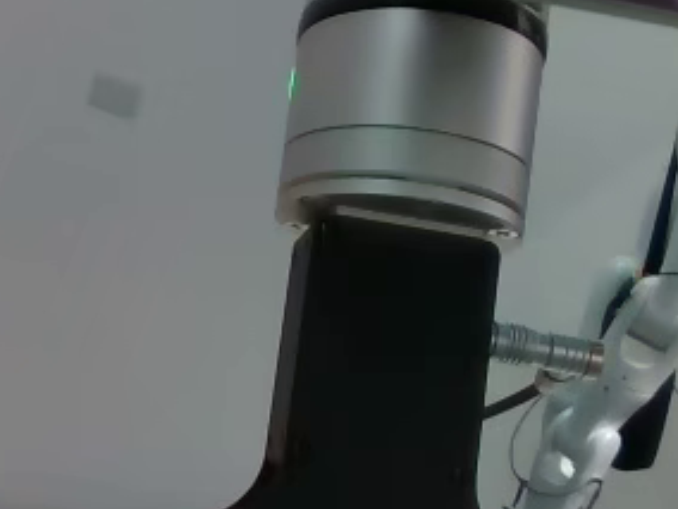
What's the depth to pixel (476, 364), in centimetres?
Looks like 30.5 centimetres.
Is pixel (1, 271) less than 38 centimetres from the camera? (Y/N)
N
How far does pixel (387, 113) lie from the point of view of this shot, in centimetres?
Around 29.4 centimetres.
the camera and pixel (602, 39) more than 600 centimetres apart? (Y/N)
N
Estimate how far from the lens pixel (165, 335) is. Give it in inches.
Looks like 33.6 inches.
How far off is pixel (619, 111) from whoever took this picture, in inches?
Looks like 103.0 inches.
